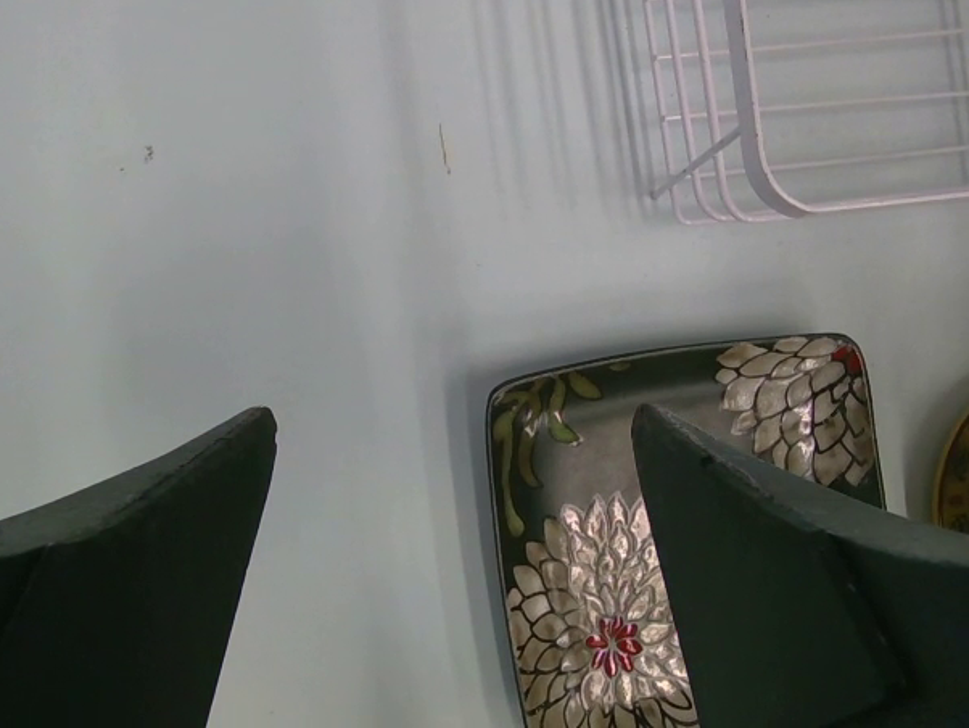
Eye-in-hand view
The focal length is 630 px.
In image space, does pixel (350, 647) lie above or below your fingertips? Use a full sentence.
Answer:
Pixel (350, 647) appears below the fingertips in the image.
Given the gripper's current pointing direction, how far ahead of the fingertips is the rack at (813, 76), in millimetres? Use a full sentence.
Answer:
Measured along the approach axis, the fingertips are short of the rack at (813, 76) by 246 mm.
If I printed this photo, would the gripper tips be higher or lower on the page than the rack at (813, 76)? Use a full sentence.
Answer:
In the photo, the gripper tips appear lower than the rack at (813, 76).
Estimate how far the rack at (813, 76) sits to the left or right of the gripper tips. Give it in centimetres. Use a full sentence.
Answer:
Taken left-right from the claw, the rack at (813, 76) is located 19.5 cm right.
